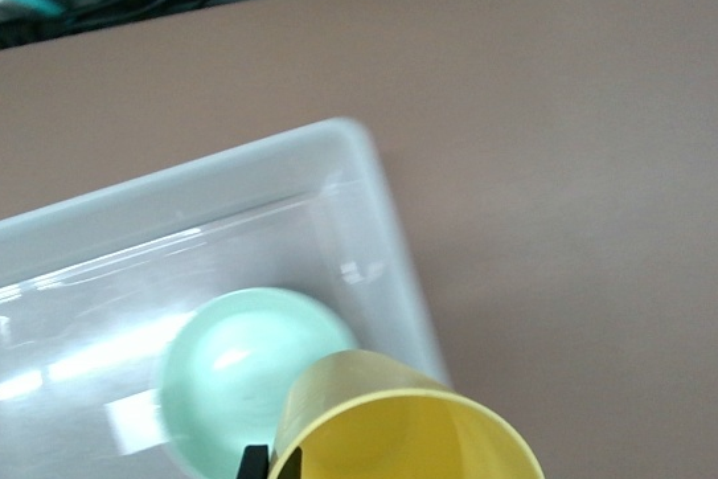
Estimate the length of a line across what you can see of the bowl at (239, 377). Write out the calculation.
True size ≈ 12.5 cm
Opposite edges: (172, 449), (304, 296)
Size in pixels = sqrt((304 - 172)^2 + (449 - 296)^2) = 202 px
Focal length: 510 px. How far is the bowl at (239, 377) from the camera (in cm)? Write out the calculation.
Depth = focal length * true size / size in pixels = 510 * 12.5 / 202 = 31.6 cm
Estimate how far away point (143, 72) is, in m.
0.338
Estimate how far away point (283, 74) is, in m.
0.345
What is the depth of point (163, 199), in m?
0.265
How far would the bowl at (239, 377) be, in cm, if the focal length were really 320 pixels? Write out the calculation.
Depth = focal length * true size / size in pixels = 320 * 12.5 / 202 = 19.8 cm
